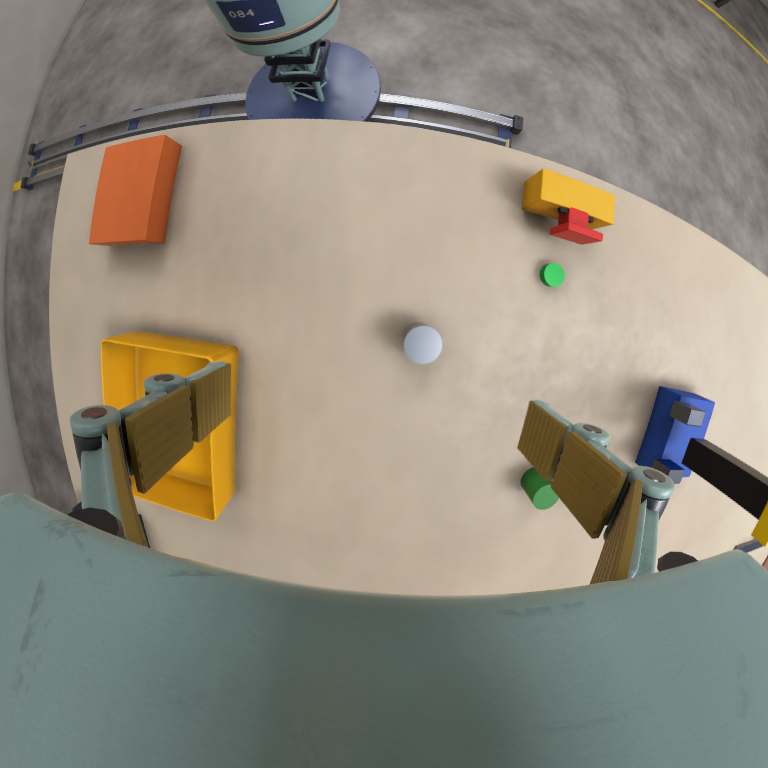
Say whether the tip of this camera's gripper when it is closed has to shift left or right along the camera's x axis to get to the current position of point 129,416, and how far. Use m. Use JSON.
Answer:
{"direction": "left", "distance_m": 0.089}

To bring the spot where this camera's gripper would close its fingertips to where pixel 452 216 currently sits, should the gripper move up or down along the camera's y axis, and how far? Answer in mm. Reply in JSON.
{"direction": "up", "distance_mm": 267}

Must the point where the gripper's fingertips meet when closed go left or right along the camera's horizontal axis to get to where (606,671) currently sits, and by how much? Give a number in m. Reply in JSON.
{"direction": "right", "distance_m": 0.022}

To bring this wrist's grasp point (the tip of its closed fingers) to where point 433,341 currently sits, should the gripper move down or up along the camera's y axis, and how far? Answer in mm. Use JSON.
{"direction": "up", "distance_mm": 71}

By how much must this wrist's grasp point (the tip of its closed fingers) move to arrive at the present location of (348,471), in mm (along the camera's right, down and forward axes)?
(-59, 137, 391)

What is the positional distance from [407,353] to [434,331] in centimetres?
4.7

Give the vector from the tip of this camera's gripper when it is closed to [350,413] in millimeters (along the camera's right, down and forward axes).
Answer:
(-51, 34, 363)

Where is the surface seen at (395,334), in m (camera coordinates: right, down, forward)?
(0.017, -0.075, 0.531)

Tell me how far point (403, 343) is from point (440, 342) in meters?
0.050

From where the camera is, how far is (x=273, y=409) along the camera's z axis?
0.561 metres

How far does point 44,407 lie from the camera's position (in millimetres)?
1487

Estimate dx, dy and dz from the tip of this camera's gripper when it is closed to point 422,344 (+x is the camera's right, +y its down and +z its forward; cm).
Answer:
(5.4, -6.7, 27.0)

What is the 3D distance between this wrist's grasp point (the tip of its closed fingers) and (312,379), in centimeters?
36.6

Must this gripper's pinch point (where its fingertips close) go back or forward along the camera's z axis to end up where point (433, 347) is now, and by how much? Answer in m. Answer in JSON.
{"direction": "forward", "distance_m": 0.271}

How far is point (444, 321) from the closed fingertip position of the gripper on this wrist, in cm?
35.7

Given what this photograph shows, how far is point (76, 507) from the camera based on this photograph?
56.3 cm

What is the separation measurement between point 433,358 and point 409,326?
65 millimetres

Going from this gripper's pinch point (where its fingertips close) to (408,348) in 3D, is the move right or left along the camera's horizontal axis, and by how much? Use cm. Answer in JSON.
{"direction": "right", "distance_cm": 3.5}

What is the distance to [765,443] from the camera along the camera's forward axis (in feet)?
1.993

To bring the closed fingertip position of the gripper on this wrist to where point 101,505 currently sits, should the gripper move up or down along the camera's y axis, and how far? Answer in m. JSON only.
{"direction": "down", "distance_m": 0.019}
